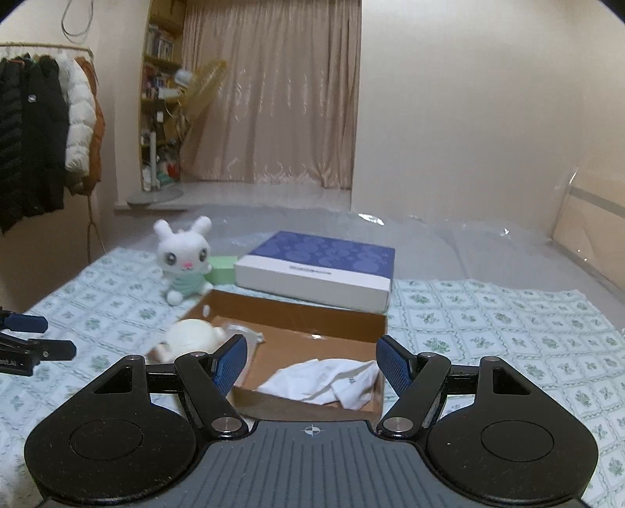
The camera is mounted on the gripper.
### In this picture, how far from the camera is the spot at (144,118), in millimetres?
1572 millimetres

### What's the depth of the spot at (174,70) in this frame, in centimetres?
179.3 centimetres

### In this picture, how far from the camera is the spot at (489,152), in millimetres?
1180 millimetres

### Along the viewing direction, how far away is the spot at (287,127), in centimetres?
195.2 centimetres

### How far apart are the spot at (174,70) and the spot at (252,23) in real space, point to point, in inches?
29.1 inches

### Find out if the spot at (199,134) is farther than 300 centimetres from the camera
no

